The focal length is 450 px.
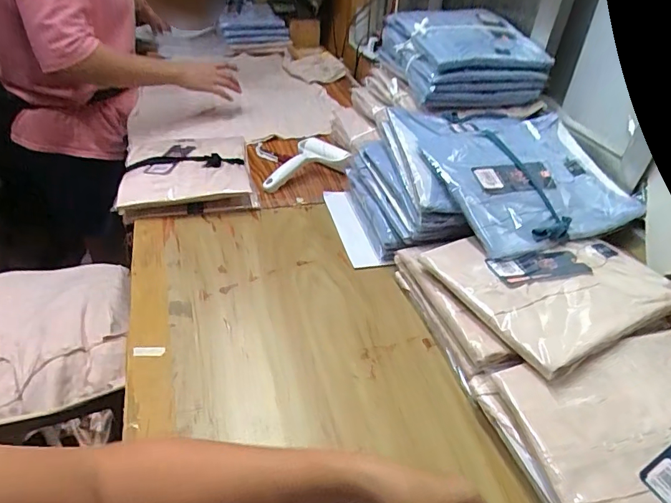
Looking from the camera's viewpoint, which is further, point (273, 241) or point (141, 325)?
point (273, 241)

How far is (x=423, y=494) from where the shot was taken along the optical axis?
0.309 meters

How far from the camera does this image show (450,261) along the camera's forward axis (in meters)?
0.546

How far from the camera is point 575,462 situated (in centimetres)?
38.3

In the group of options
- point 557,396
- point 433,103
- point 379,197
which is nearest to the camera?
point 557,396

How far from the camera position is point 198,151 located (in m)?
0.810

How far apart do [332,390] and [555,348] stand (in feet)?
0.758

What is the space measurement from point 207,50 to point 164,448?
1404mm

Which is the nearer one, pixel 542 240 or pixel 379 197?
pixel 542 240

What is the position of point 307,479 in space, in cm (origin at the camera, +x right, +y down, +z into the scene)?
(-2.0, 16.1, 31.2)

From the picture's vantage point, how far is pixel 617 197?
24.83 inches

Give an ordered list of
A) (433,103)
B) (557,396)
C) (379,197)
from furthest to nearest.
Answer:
(433,103) → (379,197) → (557,396)

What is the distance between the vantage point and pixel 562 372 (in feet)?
1.415

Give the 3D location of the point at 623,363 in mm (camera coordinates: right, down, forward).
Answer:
(289, 113, 447)

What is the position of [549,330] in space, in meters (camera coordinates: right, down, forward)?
(0.219, 0.080, 0.456)

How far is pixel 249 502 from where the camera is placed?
0.307 m

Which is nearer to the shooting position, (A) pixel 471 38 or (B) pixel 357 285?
(B) pixel 357 285

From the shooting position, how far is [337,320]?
57.0 centimetres

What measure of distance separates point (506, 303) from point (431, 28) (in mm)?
559

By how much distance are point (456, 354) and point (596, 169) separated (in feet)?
1.251

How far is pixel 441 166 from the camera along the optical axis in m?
0.599

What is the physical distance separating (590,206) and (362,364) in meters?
0.388

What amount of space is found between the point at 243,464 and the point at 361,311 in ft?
0.993
